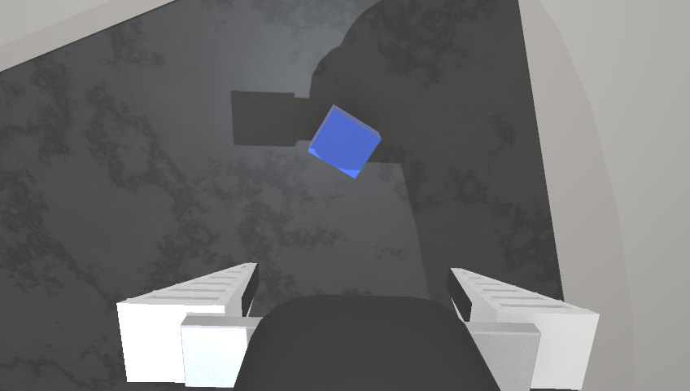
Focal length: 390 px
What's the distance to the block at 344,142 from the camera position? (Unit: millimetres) 369
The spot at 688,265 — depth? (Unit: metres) 1.266
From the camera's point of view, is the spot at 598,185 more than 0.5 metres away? yes
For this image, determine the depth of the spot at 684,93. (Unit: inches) 41.2
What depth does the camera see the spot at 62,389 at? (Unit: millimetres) 522
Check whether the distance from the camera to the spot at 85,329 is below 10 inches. no
